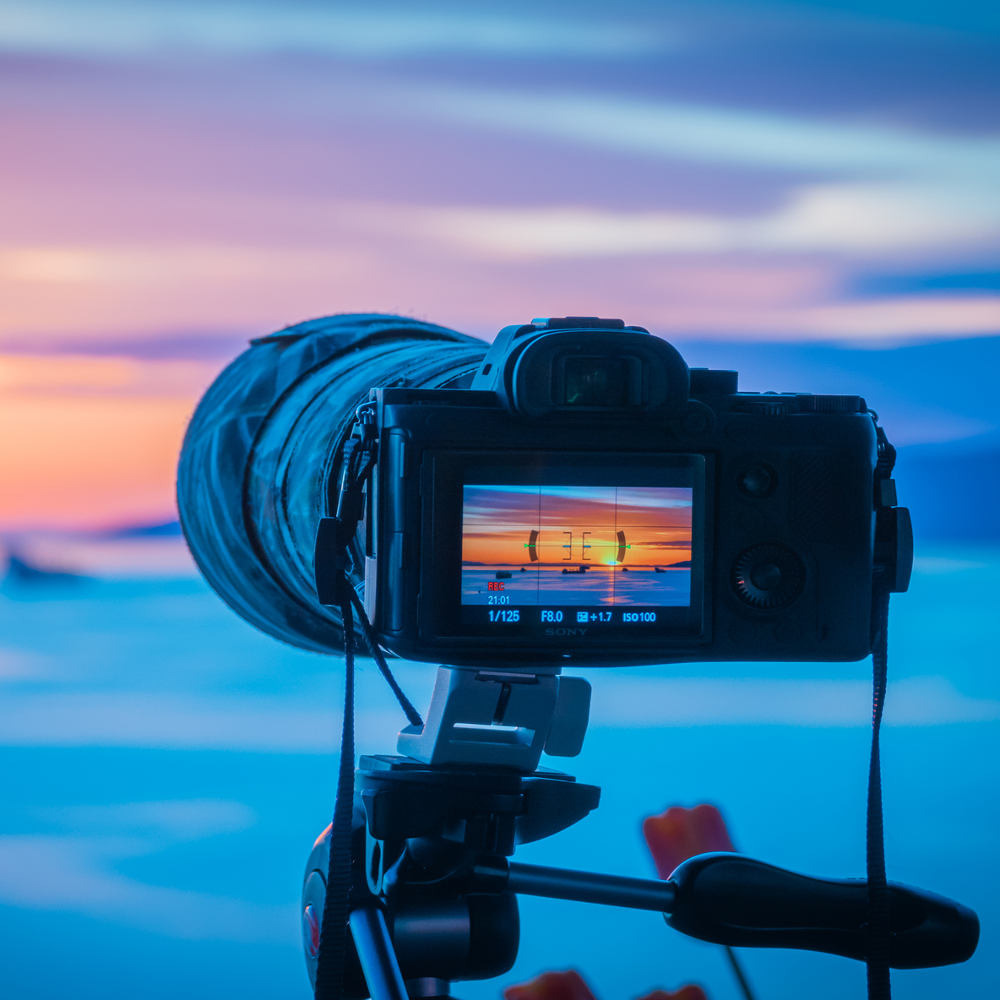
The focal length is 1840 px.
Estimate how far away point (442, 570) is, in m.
0.479
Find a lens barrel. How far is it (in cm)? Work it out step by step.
Location: (293, 456)
Endpoints: (222, 595), (371, 314)
Size in the image = sqrt((371 - 222)**2 + (595 - 314)**2) = 318 px
Actual size ~ 10.6 cm
Depth = focal length * actual size / size in the image = 1840 * 10.6 / 318 = 61.3 cm
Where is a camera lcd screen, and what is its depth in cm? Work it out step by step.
Location: (575, 554)
Endpoints: (460, 554), (692, 554)
Size in the image = 692 - 460 = 232 px
Actual size ~ 6.1 cm
Depth = focal length * actual size / size in the image = 1840 * 6.1 / 232 = 48.4 cm
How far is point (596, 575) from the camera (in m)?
0.489
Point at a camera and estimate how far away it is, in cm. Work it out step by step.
Location: (540, 497)
Endpoints: (185, 461), (910, 537)
Size in the image = sqrt((910 - 185)**2 + (537 - 461)**2) = 729 px
Actual size ~ 19.6 cm
Depth = focal length * actual size / size in the image = 1840 * 19.6 / 729 = 49.5 cm
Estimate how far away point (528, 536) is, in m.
0.485
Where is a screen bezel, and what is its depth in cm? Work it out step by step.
Location: (572, 475)
Endpoints: (426, 546), (710, 525)
Size in the image = sqrt((710 - 426)**2 + (546 - 525)**2) = 285 px
Actual size ~ 7.5 cm
Depth = focal length * actual size / size in the image = 1840 * 7.5 / 285 = 48.4 cm
